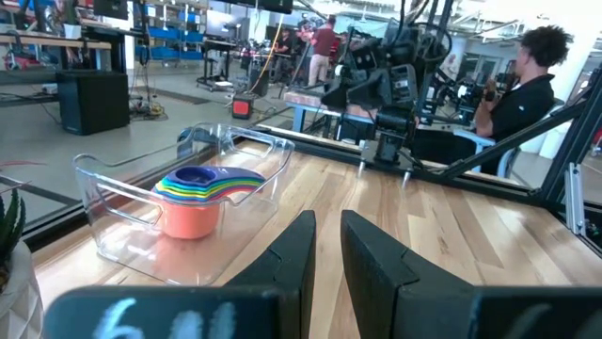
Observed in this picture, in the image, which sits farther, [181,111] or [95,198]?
[181,111]

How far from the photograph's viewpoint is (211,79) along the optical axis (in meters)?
4.416

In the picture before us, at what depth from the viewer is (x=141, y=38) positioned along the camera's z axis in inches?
133.60

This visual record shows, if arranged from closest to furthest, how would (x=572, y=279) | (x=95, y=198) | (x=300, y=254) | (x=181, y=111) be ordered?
(x=300, y=254)
(x=95, y=198)
(x=572, y=279)
(x=181, y=111)

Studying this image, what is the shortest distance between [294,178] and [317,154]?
182mm

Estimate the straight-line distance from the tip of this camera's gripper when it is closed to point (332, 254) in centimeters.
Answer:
30.8

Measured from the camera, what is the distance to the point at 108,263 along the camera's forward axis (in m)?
0.326

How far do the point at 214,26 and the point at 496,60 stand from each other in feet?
11.732

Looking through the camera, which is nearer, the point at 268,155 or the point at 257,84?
the point at 268,155

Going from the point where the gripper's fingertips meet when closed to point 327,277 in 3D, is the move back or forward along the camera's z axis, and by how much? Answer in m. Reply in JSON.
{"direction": "forward", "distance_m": 0.249}

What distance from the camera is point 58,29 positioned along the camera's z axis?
2.702m

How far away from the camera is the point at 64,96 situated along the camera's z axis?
291.0 centimetres

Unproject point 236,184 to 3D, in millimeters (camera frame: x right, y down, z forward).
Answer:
(-86, 16, 395)

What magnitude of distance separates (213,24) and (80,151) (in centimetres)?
236.5

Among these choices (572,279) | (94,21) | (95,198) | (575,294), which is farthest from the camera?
(94,21)

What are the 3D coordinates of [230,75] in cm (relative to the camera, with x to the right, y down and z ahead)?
(-104.0, -138.8, 439.0)

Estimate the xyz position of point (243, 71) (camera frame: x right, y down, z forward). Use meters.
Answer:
(-0.846, -1.426, 4.301)

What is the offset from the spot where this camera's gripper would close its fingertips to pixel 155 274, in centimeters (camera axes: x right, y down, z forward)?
(-16.7, 9.0, 21.2)

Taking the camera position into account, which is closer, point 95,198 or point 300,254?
point 300,254

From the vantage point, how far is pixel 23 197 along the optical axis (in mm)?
1988

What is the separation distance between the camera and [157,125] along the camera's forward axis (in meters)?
3.677

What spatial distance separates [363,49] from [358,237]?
1.694 feet

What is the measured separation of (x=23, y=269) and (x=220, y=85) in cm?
456.0

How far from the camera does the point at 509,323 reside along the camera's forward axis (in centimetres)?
3.6

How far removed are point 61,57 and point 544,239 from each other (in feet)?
13.074

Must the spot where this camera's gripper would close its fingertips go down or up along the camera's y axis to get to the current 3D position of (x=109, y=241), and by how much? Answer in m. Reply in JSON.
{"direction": "down", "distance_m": 0.062}

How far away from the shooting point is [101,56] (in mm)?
3239
